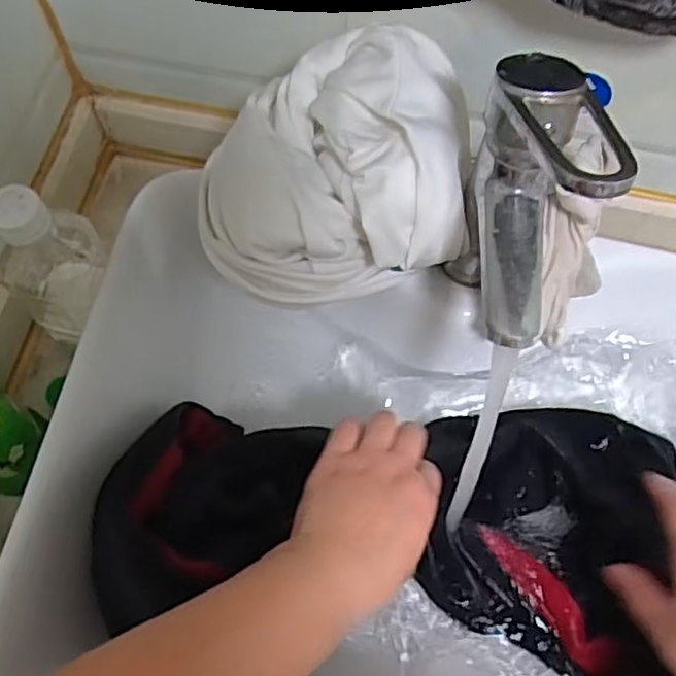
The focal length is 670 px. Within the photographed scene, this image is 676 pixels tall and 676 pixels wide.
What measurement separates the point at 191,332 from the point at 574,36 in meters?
0.351

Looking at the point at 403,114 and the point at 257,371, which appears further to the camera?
the point at 257,371

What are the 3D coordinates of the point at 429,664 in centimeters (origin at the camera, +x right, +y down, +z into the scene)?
(6.2, 22.2, 45.8)

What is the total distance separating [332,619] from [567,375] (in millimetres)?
286

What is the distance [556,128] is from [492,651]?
0.340 metres

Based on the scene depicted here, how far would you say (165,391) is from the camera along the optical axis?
0.485 m

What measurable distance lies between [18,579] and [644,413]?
44.7 cm

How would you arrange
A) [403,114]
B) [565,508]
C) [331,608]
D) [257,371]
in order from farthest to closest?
[257,371] > [565,508] > [403,114] > [331,608]

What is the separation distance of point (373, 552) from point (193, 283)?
274 mm

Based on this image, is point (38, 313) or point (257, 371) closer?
point (38, 313)

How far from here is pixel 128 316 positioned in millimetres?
459

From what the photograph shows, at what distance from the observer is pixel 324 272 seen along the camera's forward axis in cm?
42.3

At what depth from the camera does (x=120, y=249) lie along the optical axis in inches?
17.92

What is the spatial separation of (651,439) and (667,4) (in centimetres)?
28.9

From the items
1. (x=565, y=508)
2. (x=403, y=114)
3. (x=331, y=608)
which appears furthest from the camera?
(x=565, y=508)

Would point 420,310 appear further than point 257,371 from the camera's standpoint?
No

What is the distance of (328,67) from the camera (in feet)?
1.385

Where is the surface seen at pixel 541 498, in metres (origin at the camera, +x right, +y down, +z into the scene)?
(0.148, 0.116, 0.488)

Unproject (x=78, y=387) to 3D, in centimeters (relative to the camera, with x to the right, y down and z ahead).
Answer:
(-16.3, 3.1, 42.3)

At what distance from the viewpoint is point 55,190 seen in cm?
55.9

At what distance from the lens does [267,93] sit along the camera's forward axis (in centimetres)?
42.9

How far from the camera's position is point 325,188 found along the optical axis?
401mm

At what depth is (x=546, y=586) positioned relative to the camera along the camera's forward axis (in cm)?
45.4
